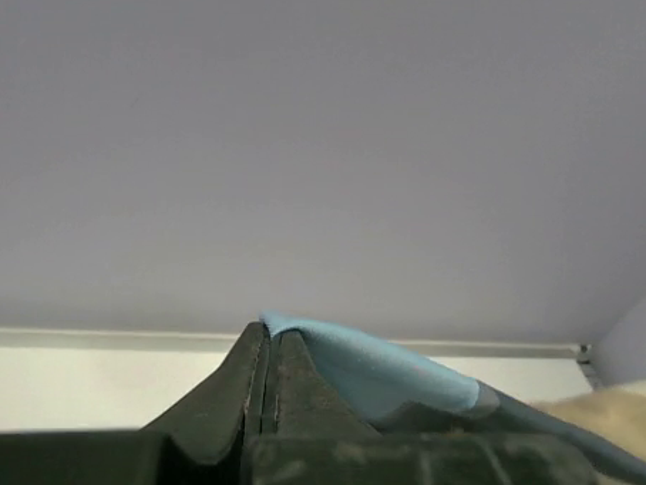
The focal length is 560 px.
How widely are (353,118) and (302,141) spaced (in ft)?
0.193

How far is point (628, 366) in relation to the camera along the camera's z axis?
3.184 feet

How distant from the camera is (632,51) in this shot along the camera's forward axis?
0.601m

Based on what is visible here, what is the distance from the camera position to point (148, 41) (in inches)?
19.33

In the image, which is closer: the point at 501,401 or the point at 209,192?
the point at 501,401

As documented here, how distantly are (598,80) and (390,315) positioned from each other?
0.420m

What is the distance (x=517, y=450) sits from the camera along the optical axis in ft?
0.109

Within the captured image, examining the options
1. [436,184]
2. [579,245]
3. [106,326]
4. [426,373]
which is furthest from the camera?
[579,245]

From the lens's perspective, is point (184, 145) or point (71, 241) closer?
point (184, 145)

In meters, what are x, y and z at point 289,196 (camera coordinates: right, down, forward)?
(-0.039, -0.053, 0.652)

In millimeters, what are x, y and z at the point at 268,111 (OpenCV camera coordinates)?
(-56, -131, 566)

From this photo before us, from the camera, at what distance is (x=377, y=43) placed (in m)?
0.536

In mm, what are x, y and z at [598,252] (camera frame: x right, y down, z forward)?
(409, 15, 842)

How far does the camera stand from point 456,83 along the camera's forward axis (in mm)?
585

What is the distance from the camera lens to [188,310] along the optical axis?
760 millimetres

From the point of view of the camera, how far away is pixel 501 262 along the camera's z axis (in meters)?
0.816

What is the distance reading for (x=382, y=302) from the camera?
2.724ft

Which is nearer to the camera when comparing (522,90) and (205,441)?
(205,441)

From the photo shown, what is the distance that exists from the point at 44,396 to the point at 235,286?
0.272m

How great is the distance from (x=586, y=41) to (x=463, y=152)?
6.39 inches

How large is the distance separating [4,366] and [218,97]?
433 mm

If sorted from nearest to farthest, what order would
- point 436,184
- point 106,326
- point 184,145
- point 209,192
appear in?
point 184,145 → point 209,192 → point 436,184 → point 106,326

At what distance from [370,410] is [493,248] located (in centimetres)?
67.2
